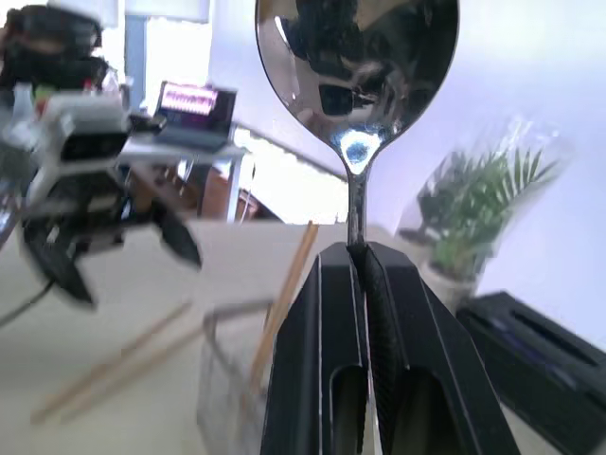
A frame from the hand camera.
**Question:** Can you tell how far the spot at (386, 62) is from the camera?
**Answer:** approx. 10.8 centimeters

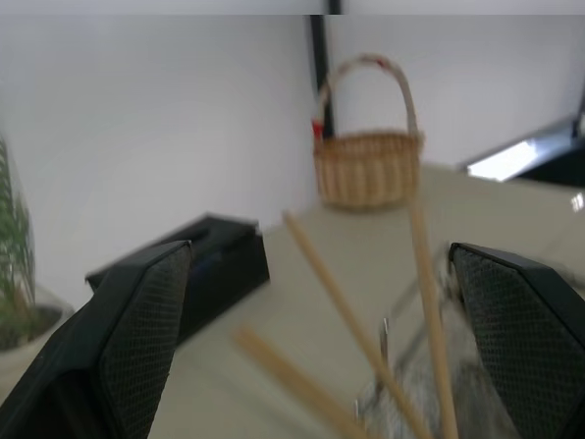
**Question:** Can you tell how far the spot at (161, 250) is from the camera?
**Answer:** approx. 8.9 centimeters

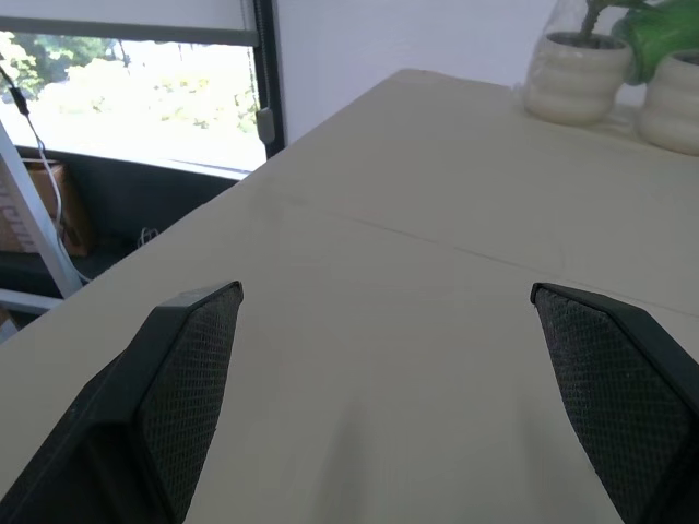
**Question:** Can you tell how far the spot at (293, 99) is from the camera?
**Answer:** approx. 92.7 centimeters

